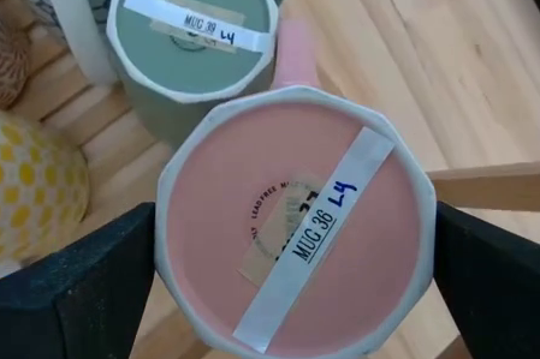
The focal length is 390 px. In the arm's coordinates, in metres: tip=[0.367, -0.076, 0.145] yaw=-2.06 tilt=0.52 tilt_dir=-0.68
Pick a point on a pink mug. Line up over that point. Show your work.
Pink mug: pixel (290, 220)
Spot straight below the gripper: (296, 217)
Offset right in the image ≈ -0.003 m
Offset up in the image ≈ -0.001 m
Image right, in the arm's axes = (cos(yaw), sin(yaw)) = (cos(-2.06), sin(-2.06)) = (-0.470, -0.883)
Image up, in the arm's axes = (-sin(yaw), cos(yaw)) = (0.883, -0.470)
Move = offset right × image right + offset up × image up = -0.003 × (-0.470, -0.883) + (-0.001) × (0.883, -0.470) = (0.001, 0.003) m
Goal = tip + move = (0.367, -0.076) + (0.001, 0.003) = (0.368, -0.073) m
Distance to move = √(0.001² + 0.003²) = 0.003 m
Lined up before the move (within 0.02 m)? 0.003 < 0.02, so yes
